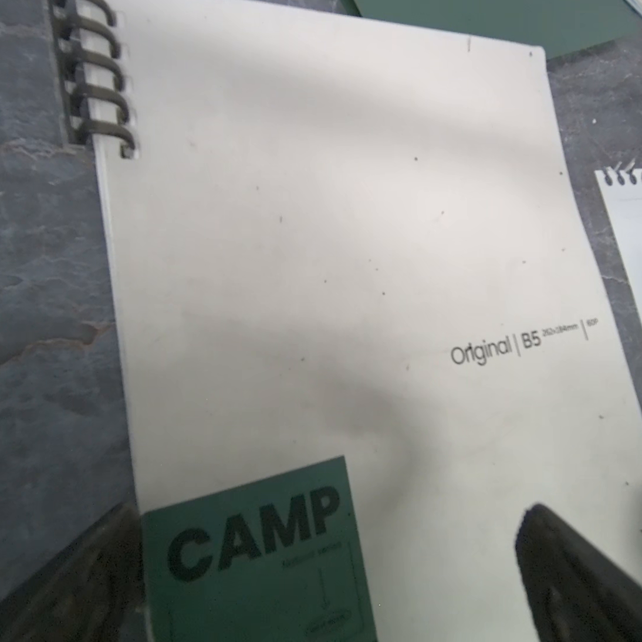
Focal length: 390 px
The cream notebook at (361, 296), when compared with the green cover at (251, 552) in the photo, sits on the right.
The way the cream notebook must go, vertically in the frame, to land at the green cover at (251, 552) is down.
